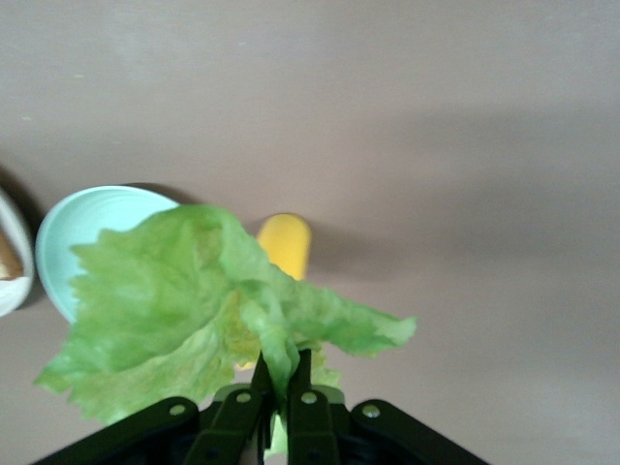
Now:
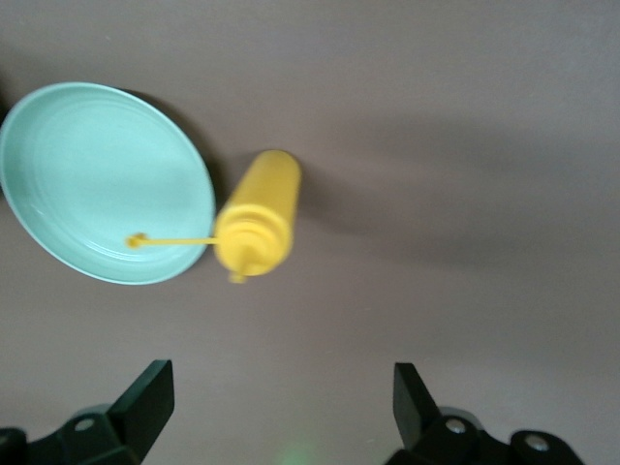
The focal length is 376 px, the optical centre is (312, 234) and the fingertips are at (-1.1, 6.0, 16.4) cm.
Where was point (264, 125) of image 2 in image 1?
[268, 192]
